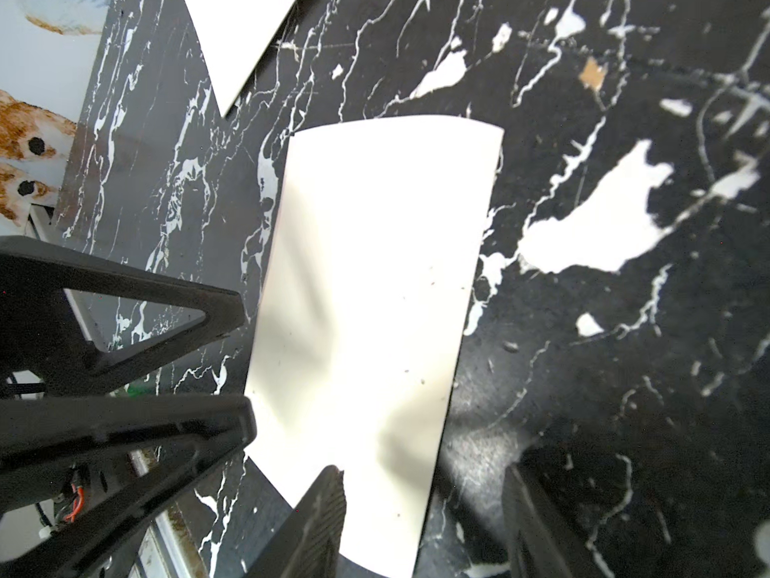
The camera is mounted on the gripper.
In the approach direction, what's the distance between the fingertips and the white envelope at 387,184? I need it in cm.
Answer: 7 cm
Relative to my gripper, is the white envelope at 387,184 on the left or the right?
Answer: Left
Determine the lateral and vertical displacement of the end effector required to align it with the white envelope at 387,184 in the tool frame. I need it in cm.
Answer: Left by 2 cm, up by 6 cm
